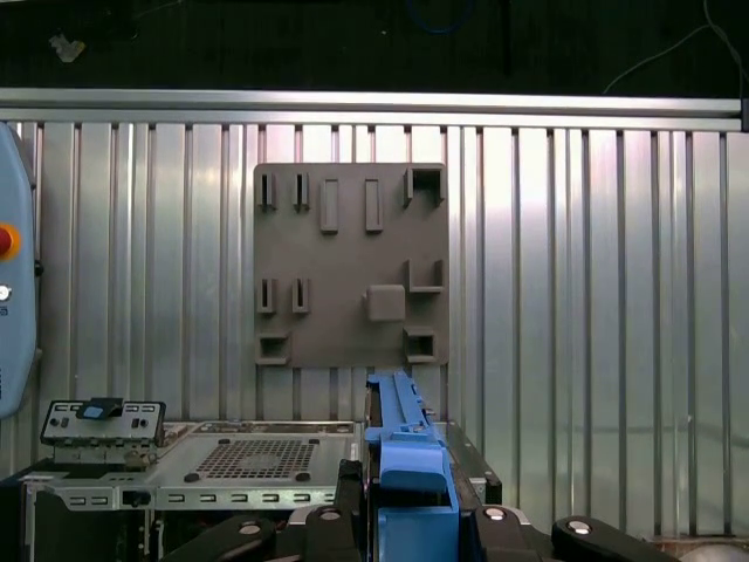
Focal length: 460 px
Q1. Determine whether the gray fixture plate at (339, 237) is narrower than 300 mm. Yes or no?
A1. Yes.

Q2. The gray fixture plate at (339, 237) — depth?
A2. Roughly 489 mm.

